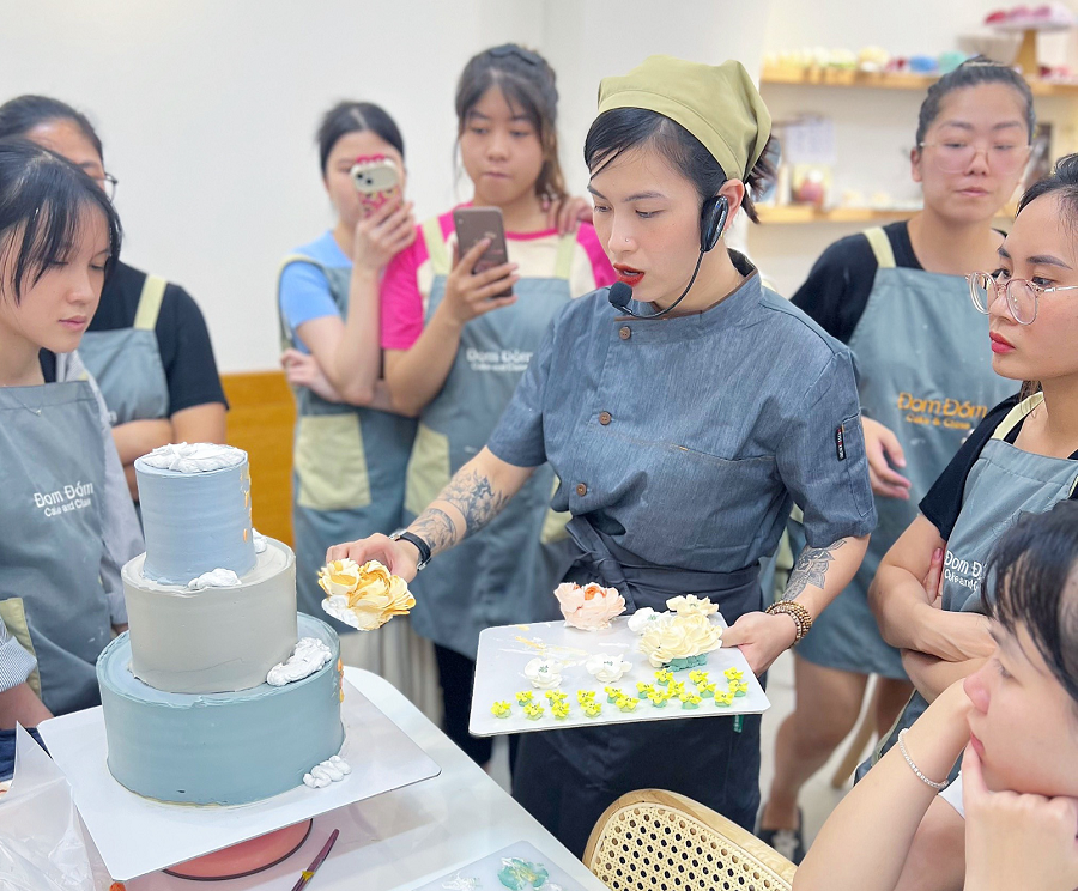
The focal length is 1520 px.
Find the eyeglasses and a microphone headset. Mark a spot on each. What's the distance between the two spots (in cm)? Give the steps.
Eyeglasses: at (969, 151), depth ≈ 224.2 cm
Microphone headset: at (706, 243), depth ≈ 181.7 cm
Gap across the image ≈ 47.6 cm
Depth gap = 224.2 - 181.7 = 42.5 cm
Straight-line distance = √(gap across the image² + depth gap²) = √(47.6² + 42.5²) = 63.8 cm
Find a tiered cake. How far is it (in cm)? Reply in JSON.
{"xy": [216, 646], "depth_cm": 162.5}
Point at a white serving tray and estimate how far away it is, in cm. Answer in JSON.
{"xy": [218, 825], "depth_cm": 159.2}
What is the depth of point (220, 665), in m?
1.632
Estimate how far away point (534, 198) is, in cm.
260.4
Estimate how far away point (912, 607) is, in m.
1.780
